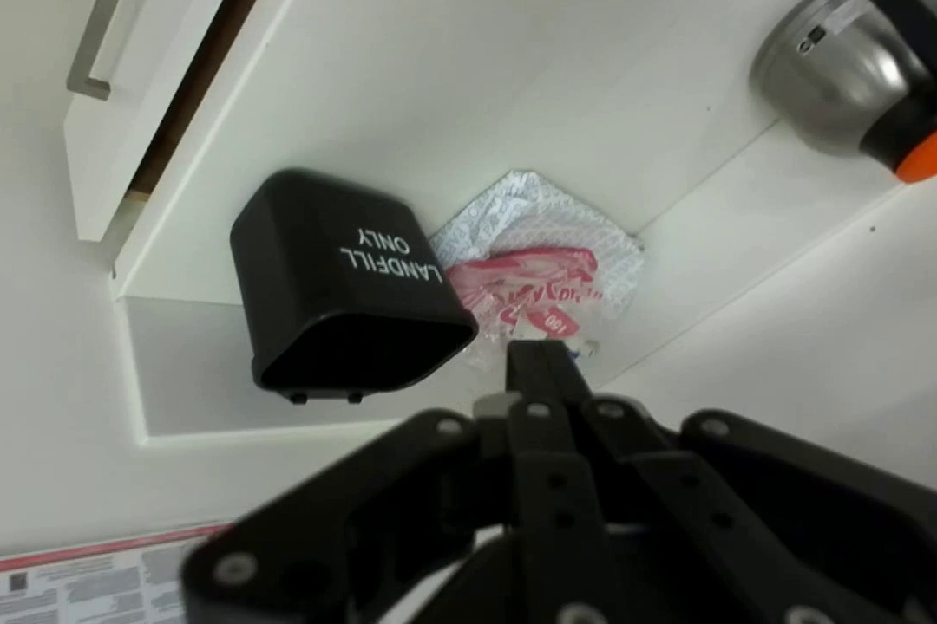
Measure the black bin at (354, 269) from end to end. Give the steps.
True span ≈ 20.6 cm
Opposite edges: (336, 178), (372, 393)
Span in pixels = √((372 − 336)² + (393 − 178)²) = 218 px
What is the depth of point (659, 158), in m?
0.745
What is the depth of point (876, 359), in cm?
71.1
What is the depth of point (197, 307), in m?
0.670
